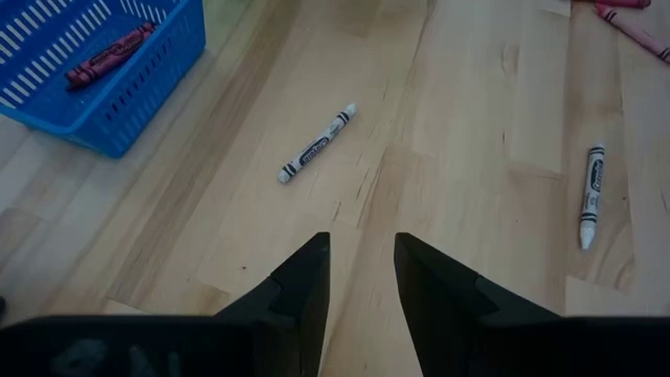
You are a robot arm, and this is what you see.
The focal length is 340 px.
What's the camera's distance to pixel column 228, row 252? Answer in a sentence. The z-distance from the camera to pixel column 228, row 252 is 0.220 m.
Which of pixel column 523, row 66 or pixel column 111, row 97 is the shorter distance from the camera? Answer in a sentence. In the depth comparison of pixel column 523, row 66 and pixel column 111, row 97, the closer one is pixel column 111, row 97.
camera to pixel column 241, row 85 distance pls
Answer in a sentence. The image puts pixel column 241, row 85 at a depth of 0.278 m.
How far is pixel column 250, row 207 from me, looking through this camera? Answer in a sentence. The camera sees pixel column 250, row 207 at a depth of 0.233 m.
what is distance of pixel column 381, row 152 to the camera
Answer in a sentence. The distance from the camera to pixel column 381, row 152 comes out to 0.257 m.
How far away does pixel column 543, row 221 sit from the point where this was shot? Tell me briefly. The depth at pixel column 543, row 221 is 0.241 m.
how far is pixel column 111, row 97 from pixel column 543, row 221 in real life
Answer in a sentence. The actual distance between pixel column 543, row 221 and pixel column 111, row 97 is close to 0.298 m.
